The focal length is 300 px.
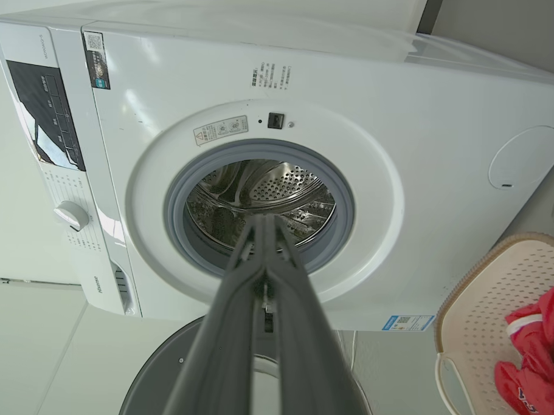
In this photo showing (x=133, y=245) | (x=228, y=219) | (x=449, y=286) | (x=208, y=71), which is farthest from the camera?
(x=228, y=219)

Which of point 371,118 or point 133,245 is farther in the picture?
point 133,245

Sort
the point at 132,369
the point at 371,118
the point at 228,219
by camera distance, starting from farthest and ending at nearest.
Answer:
the point at 132,369
the point at 228,219
the point at 371,118

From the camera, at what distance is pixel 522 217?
57.3 cm

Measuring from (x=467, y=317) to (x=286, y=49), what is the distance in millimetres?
549

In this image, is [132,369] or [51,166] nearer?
[51,166]

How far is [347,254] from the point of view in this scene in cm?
61.5

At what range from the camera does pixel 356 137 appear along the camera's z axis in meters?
0.46

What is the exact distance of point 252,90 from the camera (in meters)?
0.39

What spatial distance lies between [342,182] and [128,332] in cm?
121.6

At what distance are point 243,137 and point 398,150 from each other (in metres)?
0.23

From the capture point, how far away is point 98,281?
61.6cm

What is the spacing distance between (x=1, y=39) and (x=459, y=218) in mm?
740

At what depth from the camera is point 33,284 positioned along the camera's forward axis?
1385 millimetres

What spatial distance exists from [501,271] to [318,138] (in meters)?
0.35

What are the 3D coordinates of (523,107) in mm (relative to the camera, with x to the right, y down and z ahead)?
(347, -141, 431)

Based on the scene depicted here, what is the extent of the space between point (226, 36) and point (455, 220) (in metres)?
0.48

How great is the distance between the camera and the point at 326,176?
496 mm

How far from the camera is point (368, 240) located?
0.59 meters

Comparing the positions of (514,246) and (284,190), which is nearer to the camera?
(514,246)

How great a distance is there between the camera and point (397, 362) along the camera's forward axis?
960 mm

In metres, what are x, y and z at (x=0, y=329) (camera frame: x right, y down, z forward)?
(-1.179, 0.523, 1.180)

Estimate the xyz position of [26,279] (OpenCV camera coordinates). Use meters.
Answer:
(-1.222, 0.351, 1.377)
